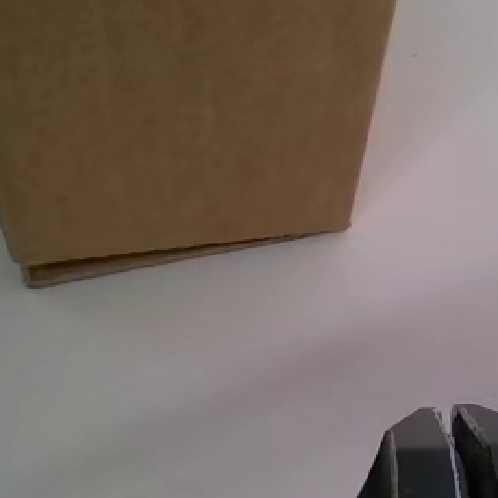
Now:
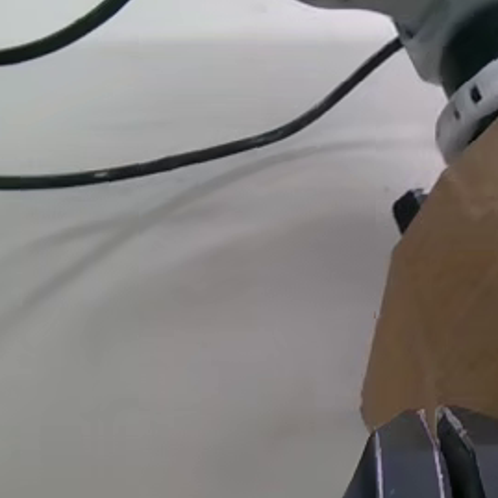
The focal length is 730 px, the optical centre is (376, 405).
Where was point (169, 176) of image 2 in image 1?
out of view
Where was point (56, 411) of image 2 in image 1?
out of view
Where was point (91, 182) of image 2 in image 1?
out of view
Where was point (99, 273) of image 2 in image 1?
out of view
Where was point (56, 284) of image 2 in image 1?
out of view
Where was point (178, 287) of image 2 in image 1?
out of view
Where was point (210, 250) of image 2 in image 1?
out of view
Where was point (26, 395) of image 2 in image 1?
out of view
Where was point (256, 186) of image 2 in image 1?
out of view
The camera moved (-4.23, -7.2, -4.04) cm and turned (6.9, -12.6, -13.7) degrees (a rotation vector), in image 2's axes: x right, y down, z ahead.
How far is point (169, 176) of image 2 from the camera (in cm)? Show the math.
Match in image 1: out of view, so can't triangulate
Depth ~ 28.9 cm
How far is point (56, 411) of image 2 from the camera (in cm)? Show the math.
Match in image 1: out of view, so can't triangulate
Depth ~ 22.7 cm
